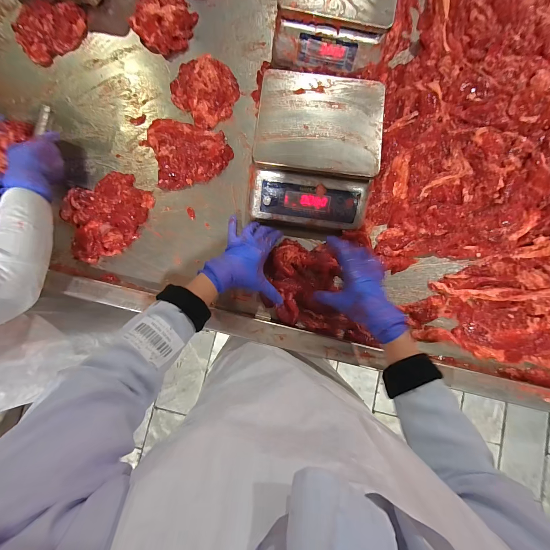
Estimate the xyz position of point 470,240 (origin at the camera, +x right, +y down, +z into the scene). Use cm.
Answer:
(39.5, -7.0, 56.1)

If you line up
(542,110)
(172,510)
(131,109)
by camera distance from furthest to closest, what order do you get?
(131,109), (542,110), (172,510)

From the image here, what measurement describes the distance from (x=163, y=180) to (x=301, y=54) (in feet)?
1.30

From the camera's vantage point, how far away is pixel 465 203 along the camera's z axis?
0.55m

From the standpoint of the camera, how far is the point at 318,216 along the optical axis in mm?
542

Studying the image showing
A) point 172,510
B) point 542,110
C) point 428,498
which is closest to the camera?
point 172,510

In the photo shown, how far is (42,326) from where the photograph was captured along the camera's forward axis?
0.58m

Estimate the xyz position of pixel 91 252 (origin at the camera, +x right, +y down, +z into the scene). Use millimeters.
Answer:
(-360, -44, 545)

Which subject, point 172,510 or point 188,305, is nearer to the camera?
point 172,510

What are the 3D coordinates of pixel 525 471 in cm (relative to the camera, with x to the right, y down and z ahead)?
(112.5, 88.2, 124.7)

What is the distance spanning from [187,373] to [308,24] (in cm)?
136.0

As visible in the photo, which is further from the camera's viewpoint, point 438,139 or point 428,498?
point 438,139

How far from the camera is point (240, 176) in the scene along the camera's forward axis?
59.3 cm

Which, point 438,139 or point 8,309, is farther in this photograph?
point 438,139

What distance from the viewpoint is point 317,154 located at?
19.40 inches

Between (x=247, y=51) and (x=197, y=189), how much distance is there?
357 millimetres

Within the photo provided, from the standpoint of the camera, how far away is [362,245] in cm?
54.5

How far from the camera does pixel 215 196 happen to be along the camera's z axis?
583 millimetres

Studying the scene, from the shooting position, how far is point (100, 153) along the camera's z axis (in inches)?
23.47

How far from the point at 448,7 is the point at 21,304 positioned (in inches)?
40.04

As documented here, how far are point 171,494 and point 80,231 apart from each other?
0.54 m

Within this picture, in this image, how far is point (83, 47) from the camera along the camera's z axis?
636mm

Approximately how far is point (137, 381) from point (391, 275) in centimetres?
47.8
